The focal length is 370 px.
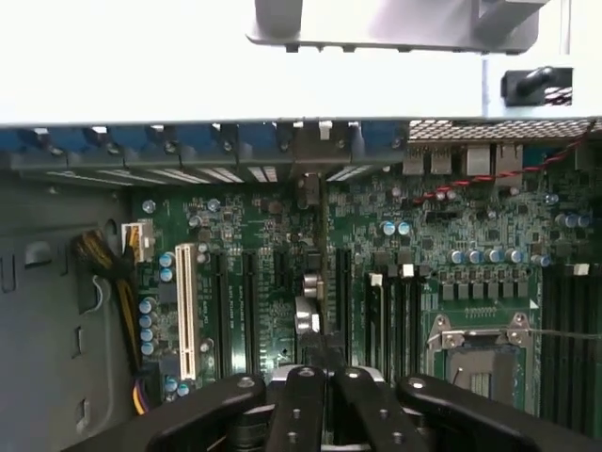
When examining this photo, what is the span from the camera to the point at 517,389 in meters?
0.256

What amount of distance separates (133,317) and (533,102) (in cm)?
23.2

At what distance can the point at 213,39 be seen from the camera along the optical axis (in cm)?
25.4

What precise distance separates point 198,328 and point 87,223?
0.309ft

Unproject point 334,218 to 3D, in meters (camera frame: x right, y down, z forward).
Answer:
(0.023, -0.008, 0.245)

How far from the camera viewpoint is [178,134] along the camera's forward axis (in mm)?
118

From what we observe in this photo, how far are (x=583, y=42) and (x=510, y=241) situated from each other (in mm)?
158

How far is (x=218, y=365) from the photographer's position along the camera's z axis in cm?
24.4

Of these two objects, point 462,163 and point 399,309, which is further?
point 399,309

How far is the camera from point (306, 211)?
0.801ft

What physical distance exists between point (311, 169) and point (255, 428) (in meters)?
0.098

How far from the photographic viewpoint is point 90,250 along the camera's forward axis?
17.3 centimetres

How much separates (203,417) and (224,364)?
0.167 m

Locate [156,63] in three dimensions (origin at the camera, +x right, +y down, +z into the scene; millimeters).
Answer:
(-35, -41, 91)

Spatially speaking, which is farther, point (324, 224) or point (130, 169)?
point (324, 224)

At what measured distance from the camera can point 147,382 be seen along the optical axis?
0.746ft

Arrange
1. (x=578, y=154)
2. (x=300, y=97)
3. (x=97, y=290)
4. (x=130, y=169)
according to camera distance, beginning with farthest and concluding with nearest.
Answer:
1. (x=578, y=154)
2. (x=97, y=290)
3. (x=130, y=169)
4. (x=300, y=97)

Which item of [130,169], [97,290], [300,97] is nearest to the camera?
[300,97]

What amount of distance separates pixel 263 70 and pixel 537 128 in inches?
6.22

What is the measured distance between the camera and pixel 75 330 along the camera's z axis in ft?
0.602

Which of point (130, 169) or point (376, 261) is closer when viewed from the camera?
point (130, 169)

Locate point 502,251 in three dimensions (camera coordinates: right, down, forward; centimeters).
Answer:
(13.8, 1.4, 25.0)

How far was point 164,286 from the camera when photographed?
23.8cm
